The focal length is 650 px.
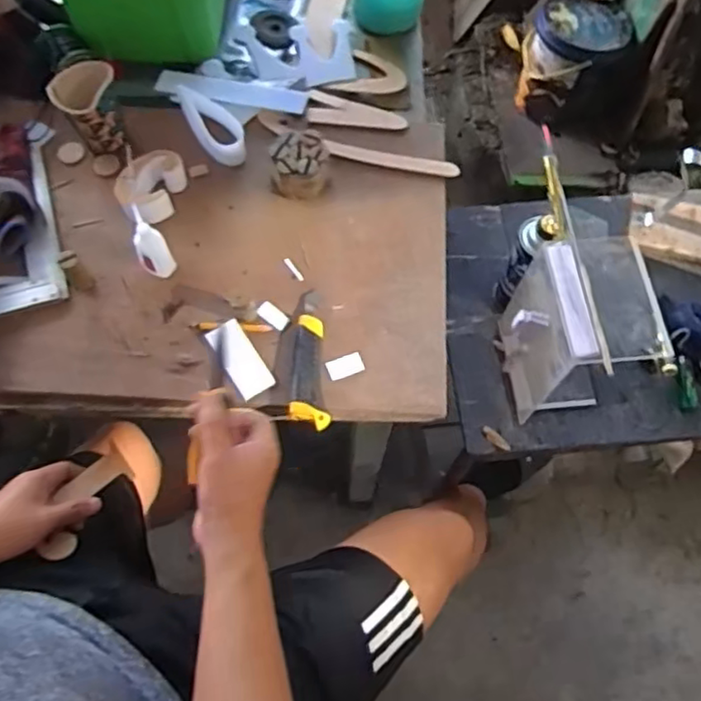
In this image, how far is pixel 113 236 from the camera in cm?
79.1

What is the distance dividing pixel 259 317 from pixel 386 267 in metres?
0.16

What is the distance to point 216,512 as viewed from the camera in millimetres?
532

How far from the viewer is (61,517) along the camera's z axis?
65.8 cm

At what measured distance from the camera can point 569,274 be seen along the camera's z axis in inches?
29.79

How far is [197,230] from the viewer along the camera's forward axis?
2.612ft

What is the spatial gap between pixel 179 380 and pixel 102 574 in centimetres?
21.3

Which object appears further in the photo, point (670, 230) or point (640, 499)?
point (640, 499)

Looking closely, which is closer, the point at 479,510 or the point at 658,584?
the point at 479,510

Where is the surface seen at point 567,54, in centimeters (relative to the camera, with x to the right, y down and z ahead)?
(50.6, -68.9, 150.6)

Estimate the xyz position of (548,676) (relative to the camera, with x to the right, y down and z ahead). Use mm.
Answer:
(397, 654, 1295)

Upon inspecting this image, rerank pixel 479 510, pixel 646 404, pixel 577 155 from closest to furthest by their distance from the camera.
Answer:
1. pixel 646 404
2. pixel 479 510
3. pixel 577 155

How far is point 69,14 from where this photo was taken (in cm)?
93.2

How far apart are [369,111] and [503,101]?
3.447 feet

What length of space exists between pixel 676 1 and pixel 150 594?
1.61 metres

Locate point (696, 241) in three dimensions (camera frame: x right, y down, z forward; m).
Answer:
(0.537, -0.169, 1.002)

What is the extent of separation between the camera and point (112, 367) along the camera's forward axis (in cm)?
73.5

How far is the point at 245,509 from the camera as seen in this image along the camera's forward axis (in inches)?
21.14

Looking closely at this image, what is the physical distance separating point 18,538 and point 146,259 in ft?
1.08

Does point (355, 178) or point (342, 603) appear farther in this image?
point (355, 178)

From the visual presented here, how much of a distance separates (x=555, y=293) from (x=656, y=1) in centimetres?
114.4

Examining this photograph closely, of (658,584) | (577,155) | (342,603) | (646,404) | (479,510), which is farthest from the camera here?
(577,155)

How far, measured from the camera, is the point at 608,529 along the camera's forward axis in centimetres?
138.8
